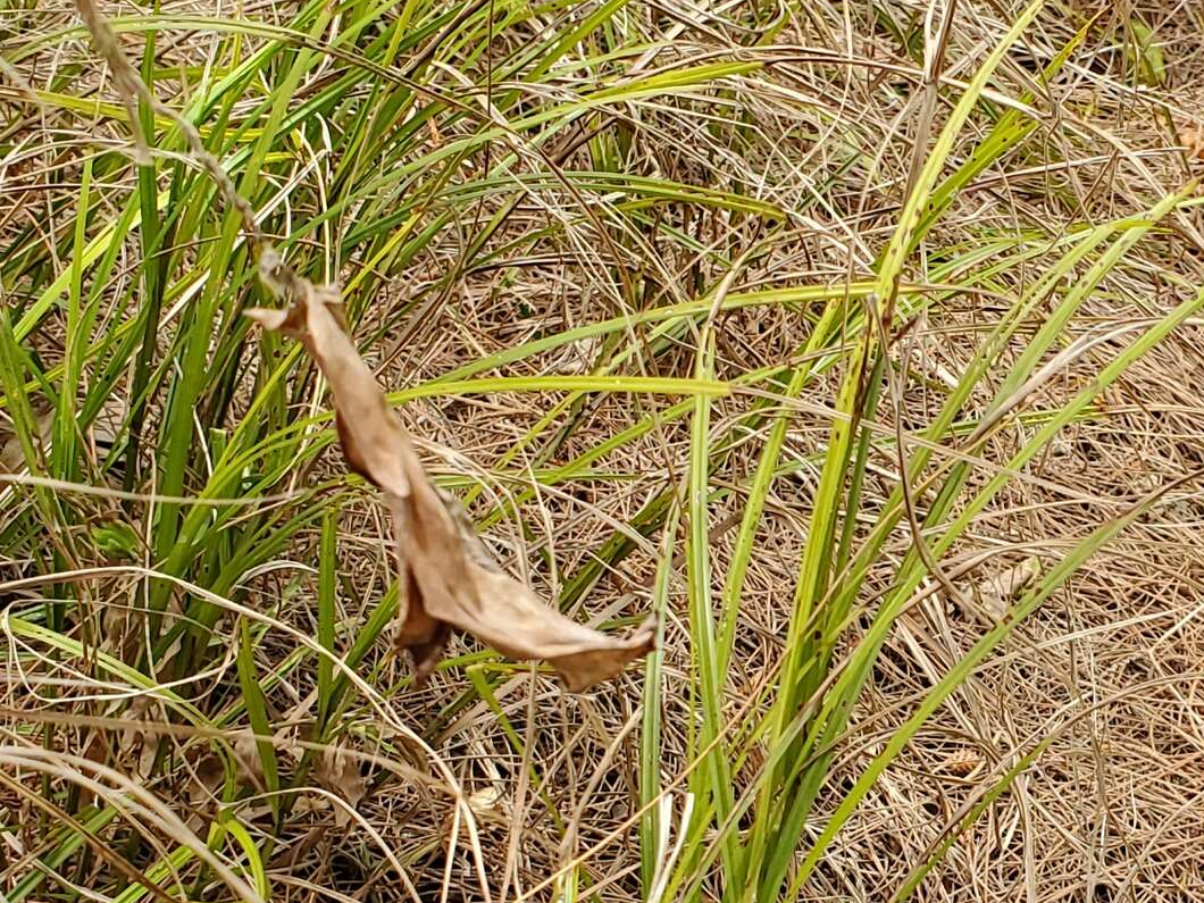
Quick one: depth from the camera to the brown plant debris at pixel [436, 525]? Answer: around 51.2 cm
